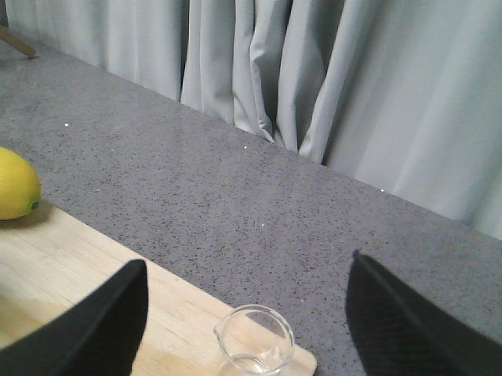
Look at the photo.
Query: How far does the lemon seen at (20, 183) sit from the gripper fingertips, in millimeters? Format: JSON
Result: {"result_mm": 316}
